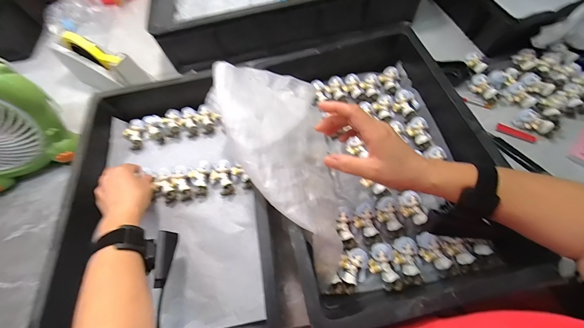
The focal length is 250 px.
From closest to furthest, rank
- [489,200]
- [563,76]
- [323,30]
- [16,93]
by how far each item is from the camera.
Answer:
[489,200], [16,93], [563,76], [323,30]

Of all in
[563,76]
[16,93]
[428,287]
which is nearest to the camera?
[428,287]

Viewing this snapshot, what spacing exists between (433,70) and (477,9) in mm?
189

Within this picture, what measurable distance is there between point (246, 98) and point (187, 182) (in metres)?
0.196

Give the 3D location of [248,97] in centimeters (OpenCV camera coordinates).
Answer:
(-6.3, -9.6, 35.8)

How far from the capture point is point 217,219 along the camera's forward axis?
421 mm

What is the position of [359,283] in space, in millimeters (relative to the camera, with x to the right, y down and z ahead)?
(100, 175, 364)

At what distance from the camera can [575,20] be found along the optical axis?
1.404ft

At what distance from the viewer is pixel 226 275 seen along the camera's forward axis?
38.2 cm

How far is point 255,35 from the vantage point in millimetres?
570

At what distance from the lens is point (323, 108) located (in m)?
0.295

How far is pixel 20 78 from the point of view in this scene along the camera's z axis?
386mm

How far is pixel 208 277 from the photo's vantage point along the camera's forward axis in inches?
14.95

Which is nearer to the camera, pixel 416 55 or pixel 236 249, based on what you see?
pixel 236 249

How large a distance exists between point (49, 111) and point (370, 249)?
1.937 ft

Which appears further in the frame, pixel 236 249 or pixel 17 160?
pixel 17 160

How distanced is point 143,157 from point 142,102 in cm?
10.9

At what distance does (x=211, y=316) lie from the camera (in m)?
0.356

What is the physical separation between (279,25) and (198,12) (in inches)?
8.76

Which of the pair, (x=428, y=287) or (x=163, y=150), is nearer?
(x=428, y=287)

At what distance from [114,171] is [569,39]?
0.765 metres

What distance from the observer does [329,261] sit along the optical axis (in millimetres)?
353

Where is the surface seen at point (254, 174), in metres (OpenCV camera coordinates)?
(-0.048, 0.014, 0.319)
